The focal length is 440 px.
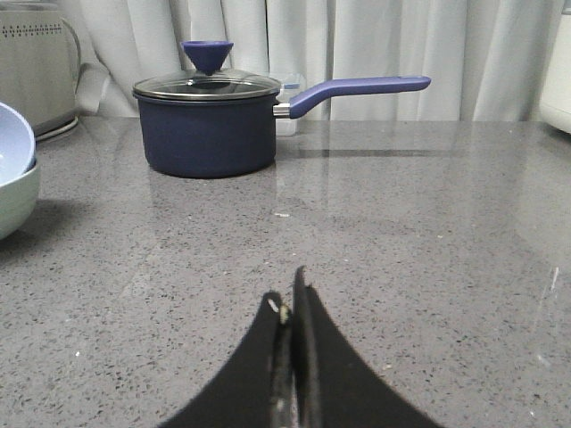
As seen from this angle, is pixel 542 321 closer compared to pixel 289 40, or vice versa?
pixel 542 321

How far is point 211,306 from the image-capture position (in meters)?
0.272

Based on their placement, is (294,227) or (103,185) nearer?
(294,227)

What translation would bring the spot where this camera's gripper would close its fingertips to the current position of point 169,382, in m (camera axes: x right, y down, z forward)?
(-0.058, 0.056, 0.100)

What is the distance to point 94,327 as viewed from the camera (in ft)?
0.835

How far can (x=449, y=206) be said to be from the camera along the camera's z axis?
0.409m

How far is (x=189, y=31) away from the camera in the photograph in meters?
0.706

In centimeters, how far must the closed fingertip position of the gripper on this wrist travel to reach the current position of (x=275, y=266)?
19.8

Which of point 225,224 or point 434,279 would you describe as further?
point 225,224

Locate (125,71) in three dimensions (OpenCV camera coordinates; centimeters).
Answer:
(-27.2, -22.8, 76.3)

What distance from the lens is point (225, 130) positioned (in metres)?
0.457

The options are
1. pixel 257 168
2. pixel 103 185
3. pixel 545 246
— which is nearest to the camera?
pixel 545 246

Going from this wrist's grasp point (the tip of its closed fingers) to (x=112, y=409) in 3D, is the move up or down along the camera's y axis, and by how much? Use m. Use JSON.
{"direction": "down", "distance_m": 0.062}

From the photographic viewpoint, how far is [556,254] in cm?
32.6

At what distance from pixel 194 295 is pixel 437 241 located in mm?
192

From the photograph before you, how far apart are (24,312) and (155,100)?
0.249m

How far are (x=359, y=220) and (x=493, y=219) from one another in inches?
4.56

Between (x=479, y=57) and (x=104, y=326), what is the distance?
0.675 m

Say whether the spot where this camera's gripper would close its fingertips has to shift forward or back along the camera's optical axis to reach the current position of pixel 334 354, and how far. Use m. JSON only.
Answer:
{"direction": "back", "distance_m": 0.035}

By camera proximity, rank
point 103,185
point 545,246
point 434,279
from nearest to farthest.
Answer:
point 434,279 → point 545,246 → point 103,185

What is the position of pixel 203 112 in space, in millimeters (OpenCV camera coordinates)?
(-79, -92, 443)

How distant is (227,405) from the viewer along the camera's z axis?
6.7 centimetres

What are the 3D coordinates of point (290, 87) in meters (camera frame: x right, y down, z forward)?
(0.011, -0.160, 0.606)

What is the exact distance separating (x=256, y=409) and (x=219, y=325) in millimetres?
197

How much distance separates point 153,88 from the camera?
1.513 feet

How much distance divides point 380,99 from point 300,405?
0.693 m

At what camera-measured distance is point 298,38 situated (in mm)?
706
